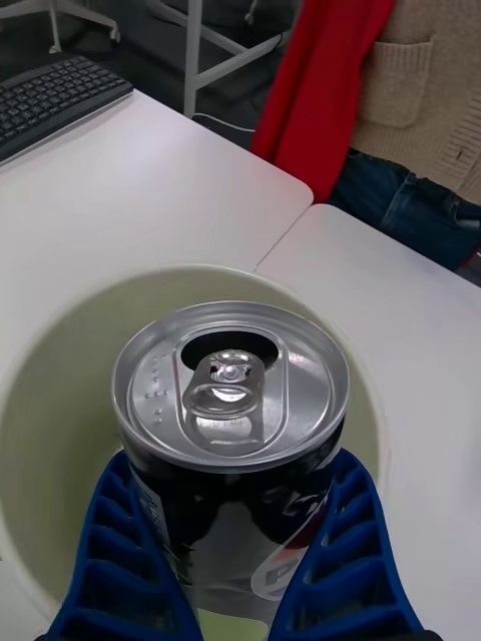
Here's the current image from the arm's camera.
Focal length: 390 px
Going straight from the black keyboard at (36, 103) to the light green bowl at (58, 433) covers 60.7 centimetres.
